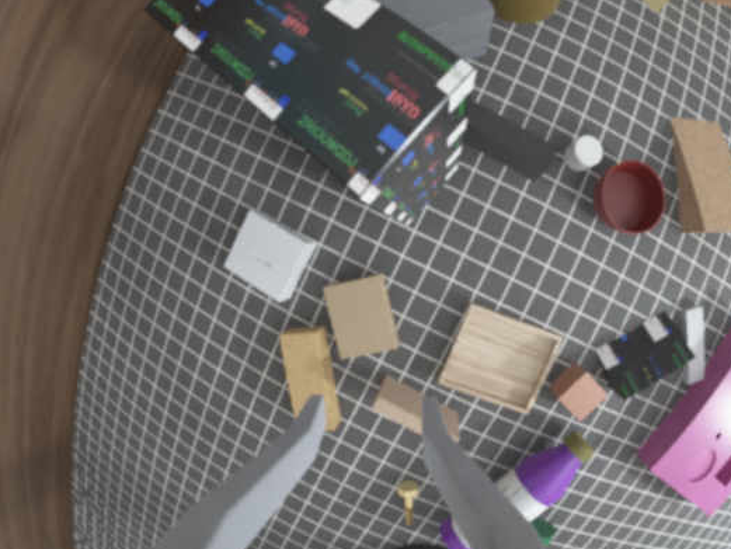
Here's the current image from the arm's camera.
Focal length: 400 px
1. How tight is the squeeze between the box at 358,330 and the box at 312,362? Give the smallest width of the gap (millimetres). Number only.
11
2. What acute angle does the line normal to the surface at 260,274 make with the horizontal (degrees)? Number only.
89
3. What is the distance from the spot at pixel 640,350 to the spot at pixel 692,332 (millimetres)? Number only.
61
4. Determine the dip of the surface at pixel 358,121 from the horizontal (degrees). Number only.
0
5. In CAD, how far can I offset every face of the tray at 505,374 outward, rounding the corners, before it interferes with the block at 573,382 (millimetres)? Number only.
12
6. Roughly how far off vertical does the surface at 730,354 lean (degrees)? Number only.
1
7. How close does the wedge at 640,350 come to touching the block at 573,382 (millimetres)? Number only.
11
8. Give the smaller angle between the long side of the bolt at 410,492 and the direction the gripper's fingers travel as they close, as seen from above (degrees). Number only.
89
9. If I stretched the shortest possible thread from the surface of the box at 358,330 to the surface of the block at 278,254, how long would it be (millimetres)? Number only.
26
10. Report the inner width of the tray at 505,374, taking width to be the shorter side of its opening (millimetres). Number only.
65
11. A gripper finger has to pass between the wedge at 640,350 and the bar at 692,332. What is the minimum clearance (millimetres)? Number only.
9
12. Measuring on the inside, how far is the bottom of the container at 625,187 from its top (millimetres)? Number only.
28
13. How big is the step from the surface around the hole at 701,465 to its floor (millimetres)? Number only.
4
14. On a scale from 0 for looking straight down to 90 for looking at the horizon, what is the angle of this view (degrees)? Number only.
12
